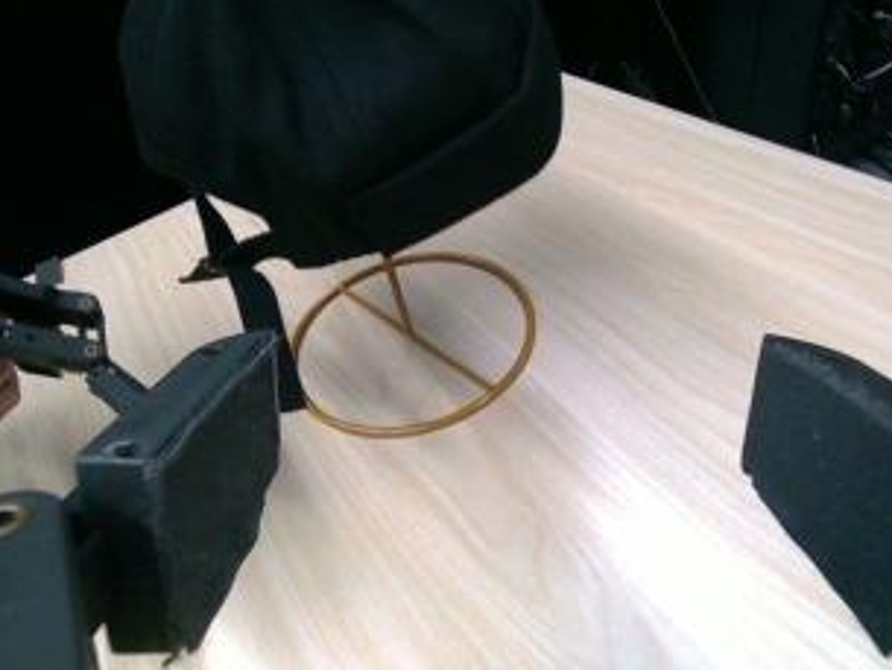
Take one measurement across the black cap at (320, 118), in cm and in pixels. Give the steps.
True size ~ 16.3 cm
Edges: (133, 118), (560, 118)
Apparent size = 560 - 133 = 427 px
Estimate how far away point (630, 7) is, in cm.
144.3
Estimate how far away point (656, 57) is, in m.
1.51
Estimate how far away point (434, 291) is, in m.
0.43
